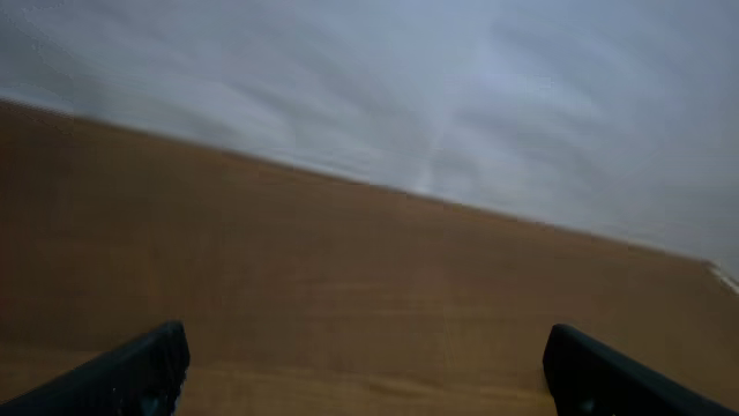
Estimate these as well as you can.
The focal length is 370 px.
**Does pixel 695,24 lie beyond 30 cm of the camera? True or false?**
true

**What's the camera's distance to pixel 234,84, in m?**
Roughly 0.571 m from the viewpoint.

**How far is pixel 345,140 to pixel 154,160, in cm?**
They're about 29.3 cm apart.

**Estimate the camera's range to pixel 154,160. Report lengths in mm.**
Approximately 534 mm.

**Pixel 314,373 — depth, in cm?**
Pixel 314,373 sits about 33.1 cm away.

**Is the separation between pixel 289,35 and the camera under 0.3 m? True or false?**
false

